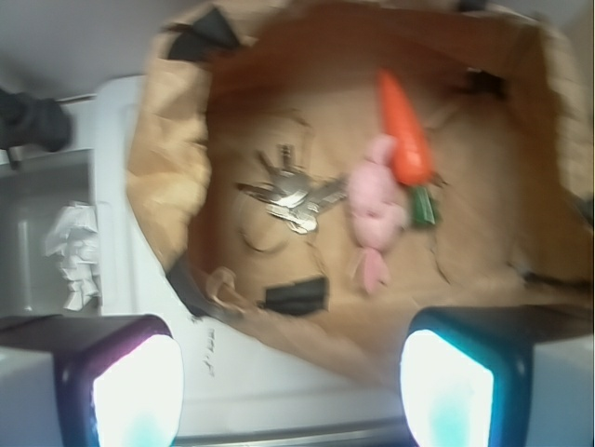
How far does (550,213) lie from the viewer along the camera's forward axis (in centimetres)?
20.1

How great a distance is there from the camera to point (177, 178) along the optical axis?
0.138m

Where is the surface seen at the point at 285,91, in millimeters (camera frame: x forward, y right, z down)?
(247, 2, -111)

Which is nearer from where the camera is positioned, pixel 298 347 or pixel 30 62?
pixel 298 347

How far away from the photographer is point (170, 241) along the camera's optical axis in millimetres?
116

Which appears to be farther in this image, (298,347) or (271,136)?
(271,136)

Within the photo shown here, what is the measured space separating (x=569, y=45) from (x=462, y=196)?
0.130m

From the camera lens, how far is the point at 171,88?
13.2cm

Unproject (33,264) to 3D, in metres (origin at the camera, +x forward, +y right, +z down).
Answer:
(0.279, -0.241, 0.035)

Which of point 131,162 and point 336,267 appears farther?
point 336,267

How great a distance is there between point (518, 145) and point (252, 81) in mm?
218

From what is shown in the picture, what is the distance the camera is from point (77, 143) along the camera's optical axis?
26.1cm

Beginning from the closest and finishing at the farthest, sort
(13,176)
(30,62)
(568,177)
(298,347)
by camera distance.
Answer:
(298,347) → (568,177) → (30,62) → (13,176)

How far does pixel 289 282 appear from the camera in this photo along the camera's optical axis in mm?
235

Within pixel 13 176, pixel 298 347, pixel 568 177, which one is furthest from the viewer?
pixel 13 176

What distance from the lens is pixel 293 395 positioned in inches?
9.07

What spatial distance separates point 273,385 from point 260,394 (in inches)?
0.48

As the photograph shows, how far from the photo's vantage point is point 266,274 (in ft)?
0.775

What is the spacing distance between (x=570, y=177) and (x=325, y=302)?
16.7 cm

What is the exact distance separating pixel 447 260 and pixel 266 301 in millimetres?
147

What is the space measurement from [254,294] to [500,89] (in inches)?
9.95

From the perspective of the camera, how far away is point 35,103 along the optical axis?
0.747 feet

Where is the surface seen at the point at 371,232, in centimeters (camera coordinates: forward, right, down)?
(21.3, 6.2, 0.3)
